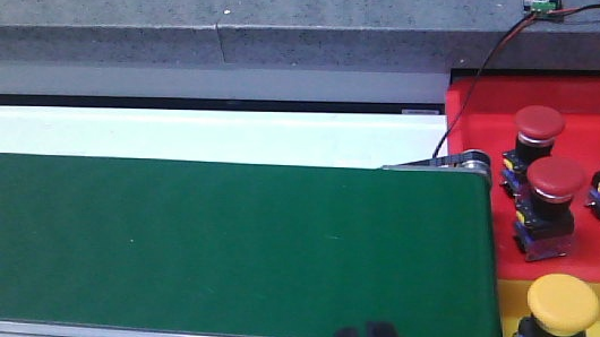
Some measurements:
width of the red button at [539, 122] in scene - 3.5 centimetres.
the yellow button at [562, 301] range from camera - 30.6 centimetres.
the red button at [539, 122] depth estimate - 42.3 centimetres.
